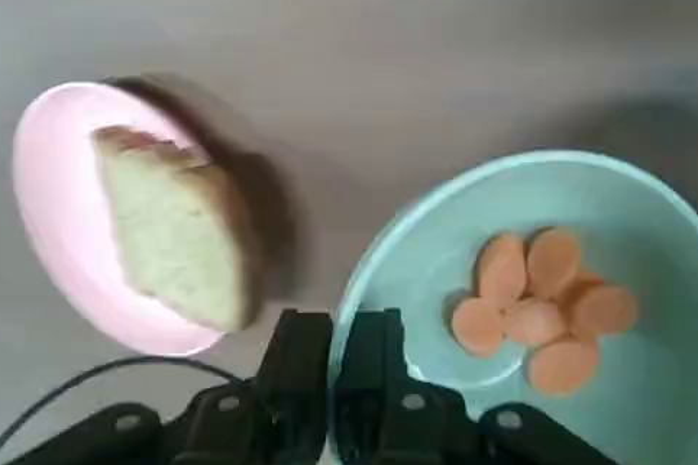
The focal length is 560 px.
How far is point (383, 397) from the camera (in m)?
0.109
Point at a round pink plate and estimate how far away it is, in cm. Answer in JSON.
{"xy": [58, 186], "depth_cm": 40.4}
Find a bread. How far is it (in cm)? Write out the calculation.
Position in the image: (177, 207)
Edge pixels: (160, 140), (203, 323)
Apparent size = √((203 - 160)² + (323 - 140)²) = 188 px
Real size ≈ 11.2 cm
Distance from the camera = focal length · real size / apparent size = 560 · 11.2 / 188 = 33.4 cm
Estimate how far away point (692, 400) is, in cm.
15.3
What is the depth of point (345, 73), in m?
0.292
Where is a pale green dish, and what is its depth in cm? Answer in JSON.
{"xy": [656, 410], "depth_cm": 16.1}
